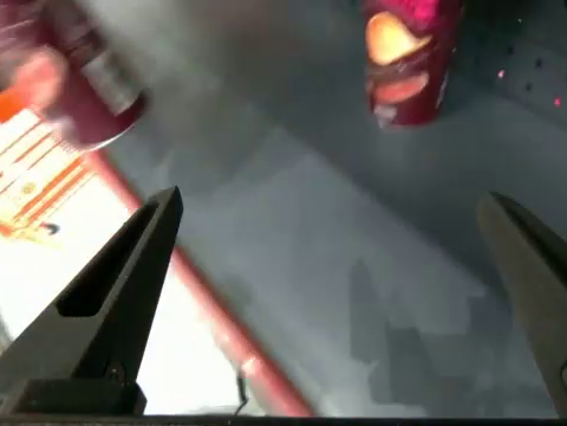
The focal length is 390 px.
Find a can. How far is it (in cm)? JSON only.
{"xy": [414, 25], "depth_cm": 25.9}
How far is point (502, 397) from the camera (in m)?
0.242
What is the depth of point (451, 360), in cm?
25.6
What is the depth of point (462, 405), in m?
0.243
